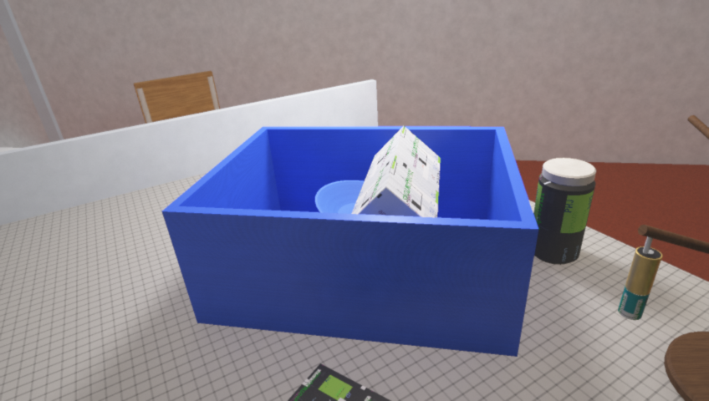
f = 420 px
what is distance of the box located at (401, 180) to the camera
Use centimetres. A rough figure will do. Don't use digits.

forty-nine centimetres

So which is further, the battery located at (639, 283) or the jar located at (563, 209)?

the jar

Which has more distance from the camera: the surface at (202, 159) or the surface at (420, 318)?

the surface at (202, 159)

